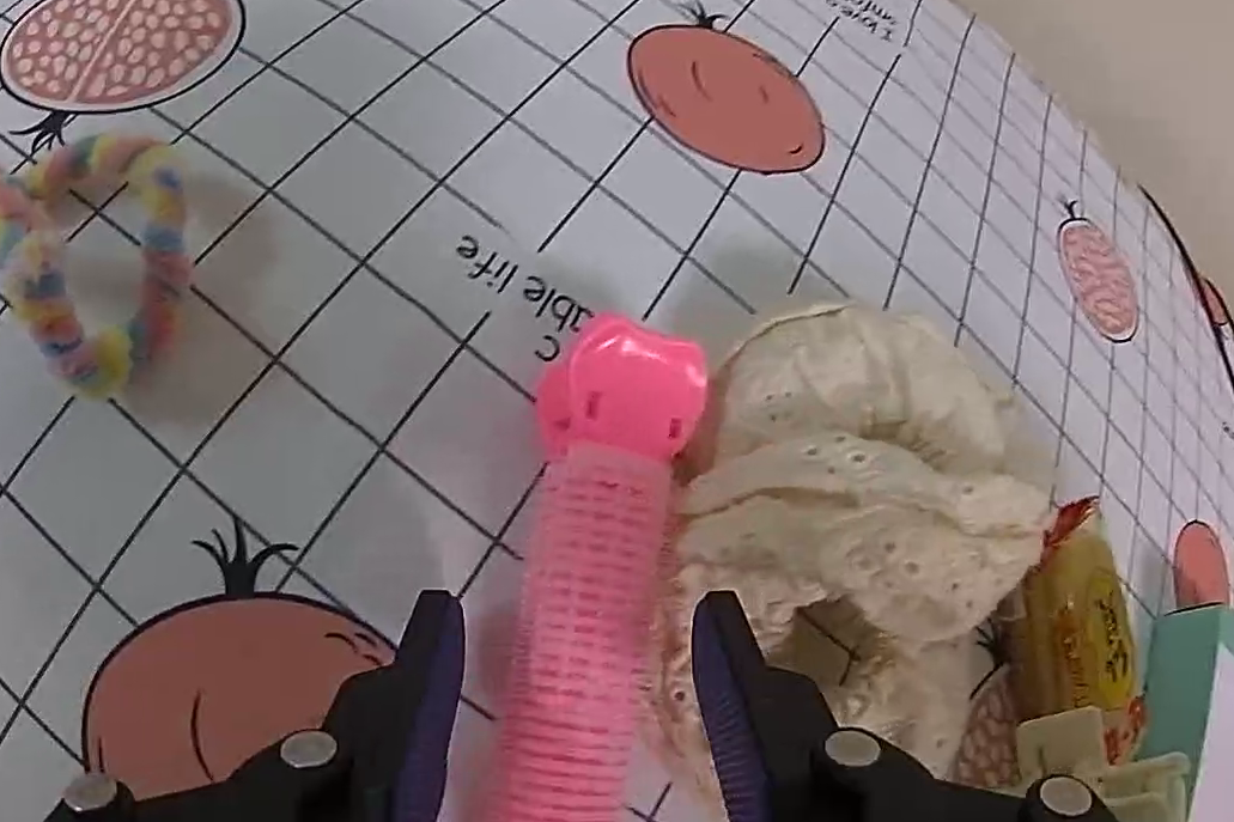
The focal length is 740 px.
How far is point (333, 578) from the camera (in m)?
0.132
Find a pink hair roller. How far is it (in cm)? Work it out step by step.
Pixel: (619, 408)
Opposite edges: (521, 601), (651, 626)
Span in the image = sqrt((651 - 521)**2 + (626 - 601)**2) = 132 px
Actual span ~ 2.3 cm
Depth = focal length * actual span / span in the image = 740 * 2.3 / 132 = 12.9 cm
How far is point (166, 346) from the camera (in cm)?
13.3
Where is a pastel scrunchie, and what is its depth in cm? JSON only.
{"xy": [0, 214], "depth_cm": 9.1}
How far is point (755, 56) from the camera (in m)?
0.221
